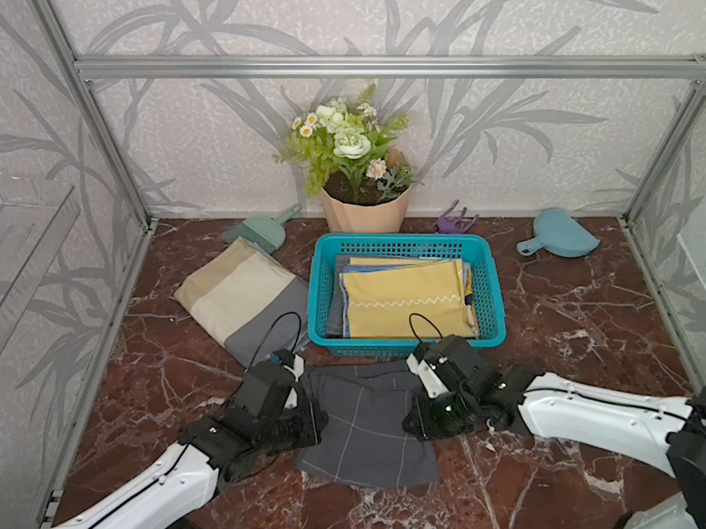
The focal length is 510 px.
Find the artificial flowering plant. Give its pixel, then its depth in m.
(342, 146), 0.914 m
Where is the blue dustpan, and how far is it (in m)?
(556, 231), 1.202 m
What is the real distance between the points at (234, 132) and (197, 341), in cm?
44.5
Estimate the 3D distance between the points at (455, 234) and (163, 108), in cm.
68.5
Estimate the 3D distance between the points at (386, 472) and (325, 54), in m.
0.747
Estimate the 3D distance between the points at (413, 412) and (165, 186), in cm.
79.3
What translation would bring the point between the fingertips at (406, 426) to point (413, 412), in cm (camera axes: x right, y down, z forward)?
0.8, -3.5, -3.6
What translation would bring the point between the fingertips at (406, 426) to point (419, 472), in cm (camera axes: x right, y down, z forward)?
1.7, 5.6, -5.0
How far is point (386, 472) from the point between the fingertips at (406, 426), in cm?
8.0
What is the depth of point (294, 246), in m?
1.180
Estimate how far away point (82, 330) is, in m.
1.025
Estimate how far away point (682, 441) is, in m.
0.457
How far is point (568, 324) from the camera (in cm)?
105.0
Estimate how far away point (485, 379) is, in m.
0.693
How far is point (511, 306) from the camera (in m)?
1.070
